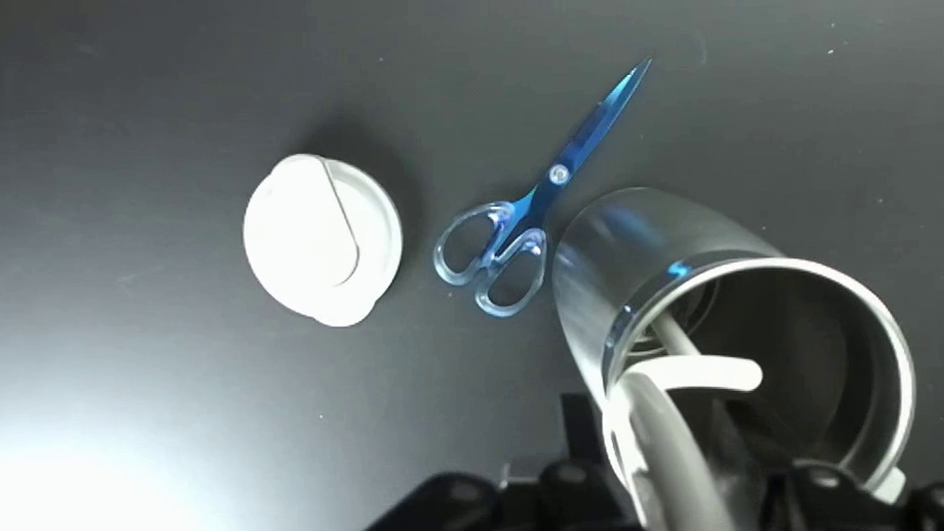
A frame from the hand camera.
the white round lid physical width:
8.7 cm
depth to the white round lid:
40.2 cm
